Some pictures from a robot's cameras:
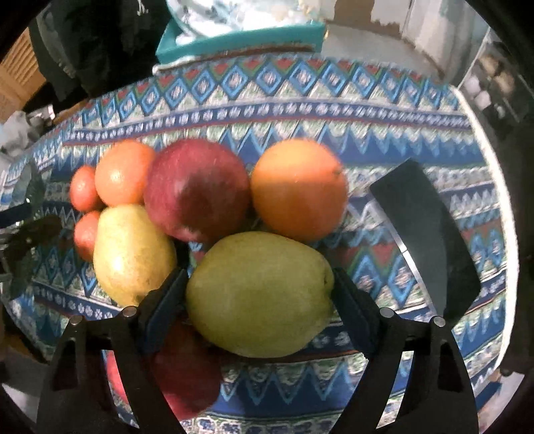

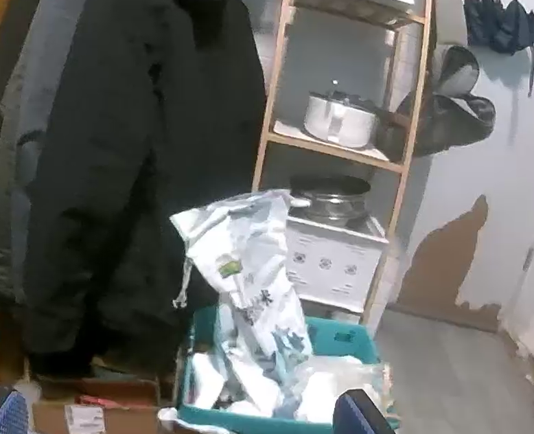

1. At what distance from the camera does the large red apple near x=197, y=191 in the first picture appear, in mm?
It's roughly 105 millimeters from the lens.
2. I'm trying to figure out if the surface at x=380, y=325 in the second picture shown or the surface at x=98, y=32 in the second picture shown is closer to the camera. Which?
The surface at x=98, y=32 in the second picture shown is nearer.
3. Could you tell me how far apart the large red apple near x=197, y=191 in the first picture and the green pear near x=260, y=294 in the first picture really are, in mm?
Approximately 61 millimeters.
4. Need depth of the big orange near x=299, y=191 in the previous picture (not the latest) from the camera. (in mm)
108 millimeters or so.
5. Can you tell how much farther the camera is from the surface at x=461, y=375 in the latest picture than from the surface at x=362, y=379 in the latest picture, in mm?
The surface at x=461, y=375 in the latest picture is 794 millimeters farther back.
